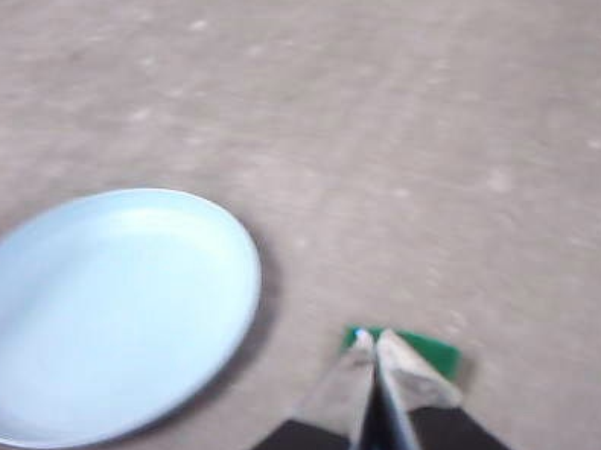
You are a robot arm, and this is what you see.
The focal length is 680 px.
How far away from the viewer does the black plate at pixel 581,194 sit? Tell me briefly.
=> I can't spot any black plate.
Give me the depth of the surface at 247,257. Use a full sentence.
=> The surface at 247,257 has a depth from the camera of 0.460 meters.
If you measured straight from the plate at pixel 93,312 to the surface at 233,231 with a ruler, what would you get? Use a full sentence.
=> Between the plate at pixel 93,312 and the surface at 233,231, the distance is 0.104 meters.
Report the point-to-point distance between the surface at 102,111 and the surface at 586,186. Use a full sentence.
=> The segment joining the surface at 102,111 and the surface at 586,186 has a length of 0.417 meters.
